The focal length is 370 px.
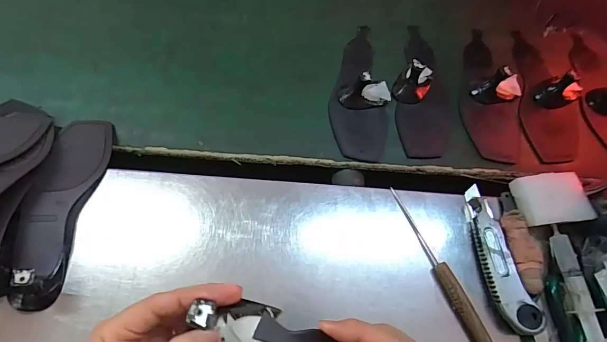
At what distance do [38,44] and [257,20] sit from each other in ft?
1.08

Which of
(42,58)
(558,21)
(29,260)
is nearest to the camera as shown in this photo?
(29,260)

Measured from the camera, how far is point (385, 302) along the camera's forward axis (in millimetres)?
394

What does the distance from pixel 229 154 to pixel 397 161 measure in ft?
0.72

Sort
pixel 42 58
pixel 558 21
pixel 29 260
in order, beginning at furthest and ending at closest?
1. pixel 42 58
2. pixel 558 21
3. pixel 29 260

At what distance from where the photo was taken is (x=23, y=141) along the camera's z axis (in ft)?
1.37

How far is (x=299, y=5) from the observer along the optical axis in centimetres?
59.1

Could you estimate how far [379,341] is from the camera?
22.8 centimetres

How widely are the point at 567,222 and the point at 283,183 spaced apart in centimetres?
33.2

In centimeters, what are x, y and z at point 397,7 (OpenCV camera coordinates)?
(15.7, -27.2, 61.0)

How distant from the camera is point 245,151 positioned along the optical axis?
482 mm

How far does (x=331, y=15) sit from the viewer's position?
1.928 ft

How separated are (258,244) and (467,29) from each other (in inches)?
19.14

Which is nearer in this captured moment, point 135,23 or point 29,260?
point 29,260

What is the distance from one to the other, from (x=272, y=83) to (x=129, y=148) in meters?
0.21

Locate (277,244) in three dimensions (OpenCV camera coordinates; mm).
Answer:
(-29, 82, 411)

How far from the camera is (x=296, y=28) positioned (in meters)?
0.57

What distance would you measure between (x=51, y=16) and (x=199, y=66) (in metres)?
0.26

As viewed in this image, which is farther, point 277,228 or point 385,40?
point 385,40

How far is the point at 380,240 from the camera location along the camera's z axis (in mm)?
421

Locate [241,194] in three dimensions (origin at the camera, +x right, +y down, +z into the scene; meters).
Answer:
(-0.073, 0.028, 0.434)

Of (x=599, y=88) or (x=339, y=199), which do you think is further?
(x=599, y=88)

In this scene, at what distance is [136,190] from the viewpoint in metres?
0.43
